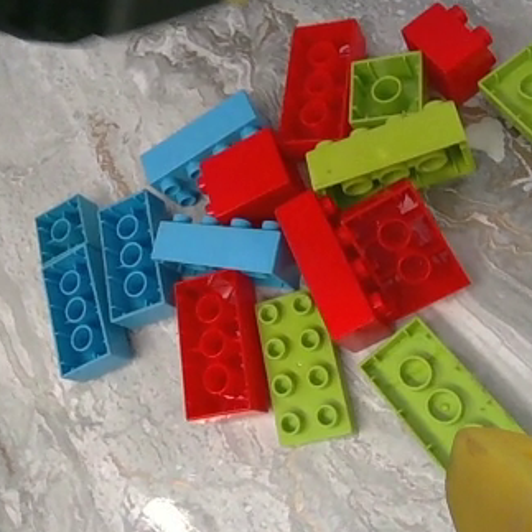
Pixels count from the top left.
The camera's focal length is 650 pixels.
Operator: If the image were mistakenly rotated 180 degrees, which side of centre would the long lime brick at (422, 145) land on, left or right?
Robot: Left
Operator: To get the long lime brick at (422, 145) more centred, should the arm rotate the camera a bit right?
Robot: Yes
